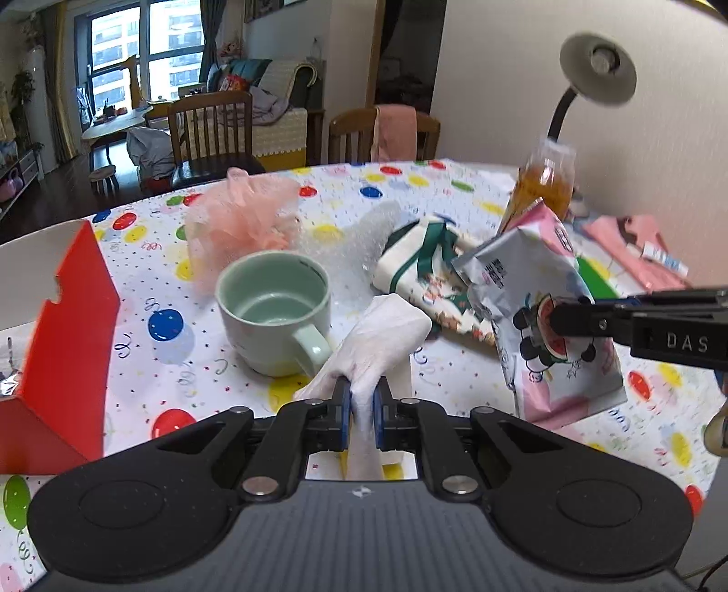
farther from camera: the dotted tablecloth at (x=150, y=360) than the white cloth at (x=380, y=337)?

yes

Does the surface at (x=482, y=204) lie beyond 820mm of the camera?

no

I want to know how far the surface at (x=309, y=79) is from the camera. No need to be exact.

Close to 1683mm.

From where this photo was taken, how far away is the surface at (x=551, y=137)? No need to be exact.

Approximately 596mm.

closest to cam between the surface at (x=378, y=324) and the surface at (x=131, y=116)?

The surface at (x=378, y=324) sits closer.

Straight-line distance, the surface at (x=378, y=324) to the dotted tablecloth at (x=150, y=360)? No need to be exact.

232mm or so.

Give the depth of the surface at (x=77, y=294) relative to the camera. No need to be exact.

About 211mm.

